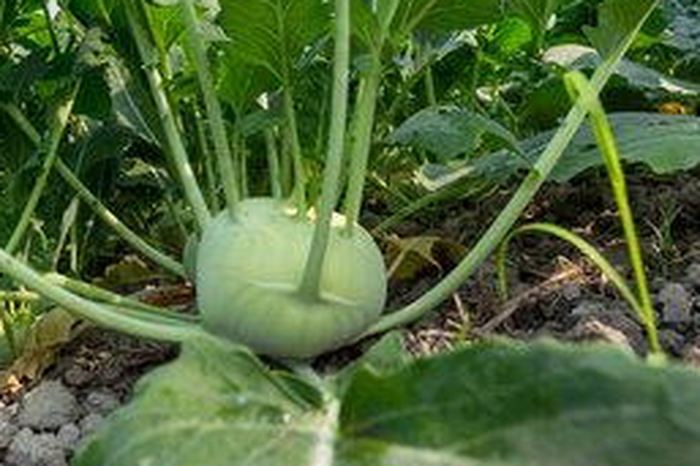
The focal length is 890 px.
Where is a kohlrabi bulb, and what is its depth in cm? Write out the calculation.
Position in the image: (273, 282)
Edge pixels: (197, 260), (382, 303)
Apparent size = √((382 - 197)² + (303 - 260)²) = 190 px
Real size ≈ 7.4 cm
Depth = focal length · real size / apparent size = 890 · 7.4 / 190 = 34.7 cm
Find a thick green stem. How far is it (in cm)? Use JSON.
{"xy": [23, 271], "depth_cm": 34.0}
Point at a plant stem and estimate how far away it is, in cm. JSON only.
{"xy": [336, 96], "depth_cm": 34.1}
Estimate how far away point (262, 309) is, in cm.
33.6
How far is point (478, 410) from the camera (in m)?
0.216
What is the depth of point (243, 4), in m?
0.380
